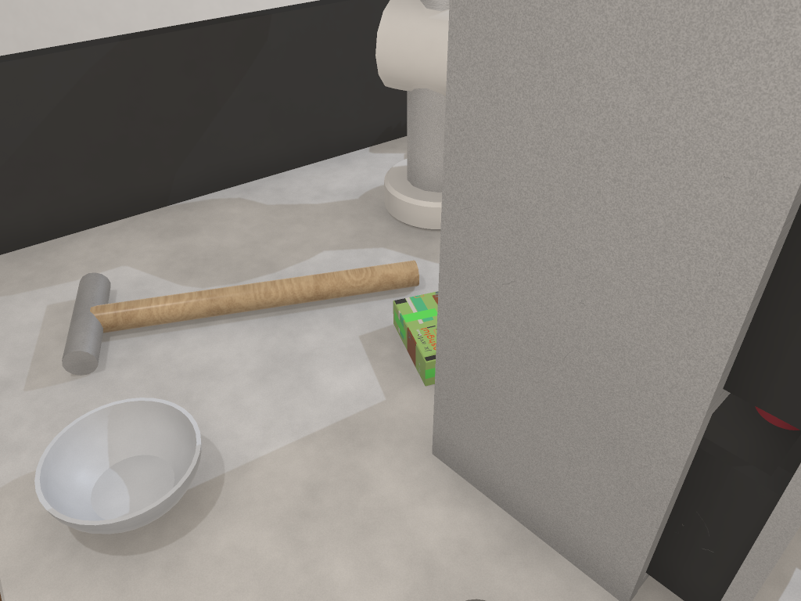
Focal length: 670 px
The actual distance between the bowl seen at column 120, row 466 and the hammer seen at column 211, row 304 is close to 0.168 m.
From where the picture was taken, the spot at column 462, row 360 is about 0.408 m away.
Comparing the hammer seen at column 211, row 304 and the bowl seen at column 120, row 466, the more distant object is the hammer.
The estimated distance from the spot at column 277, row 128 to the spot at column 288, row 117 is 0.018 m.
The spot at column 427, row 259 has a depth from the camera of 0.681 m.
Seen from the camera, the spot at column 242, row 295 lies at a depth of 0.599 m.
